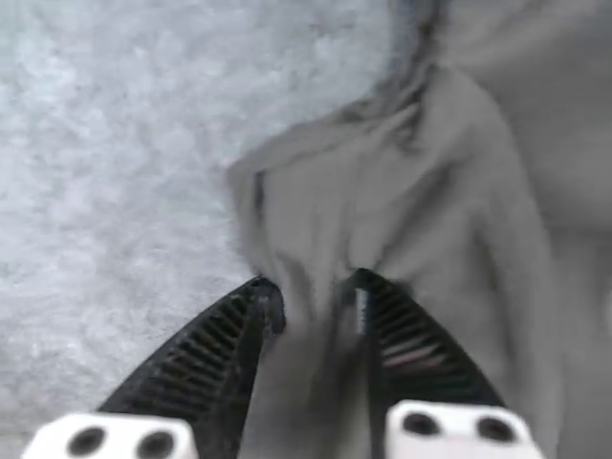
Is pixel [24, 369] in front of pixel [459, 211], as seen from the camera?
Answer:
No.
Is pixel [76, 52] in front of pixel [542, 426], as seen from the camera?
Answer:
Yes.
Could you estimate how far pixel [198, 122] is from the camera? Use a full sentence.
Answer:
The estimated depth of pixel [198, 122] from the camera is 10.2 cm.
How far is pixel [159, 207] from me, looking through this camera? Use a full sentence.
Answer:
Pixel [159, 207] sits 11.4 cm from the camera.
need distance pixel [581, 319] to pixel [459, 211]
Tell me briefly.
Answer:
Straight-line distance, pixel [581, 319] to pixel [459, 211]: 4.8 cm.
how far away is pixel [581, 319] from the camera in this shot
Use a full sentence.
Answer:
Pixel [581, 319] is at a depth of 11.9 cm.
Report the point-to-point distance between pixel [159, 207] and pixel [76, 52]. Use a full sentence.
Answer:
The actual distance between pixel [159, 207] and pixel [76, 52] is close to 4.0 cm.
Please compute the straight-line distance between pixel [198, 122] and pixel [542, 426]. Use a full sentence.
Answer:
Pixel [198, 122] and pixel [542, 426] sit about 13.6 cm from each other.
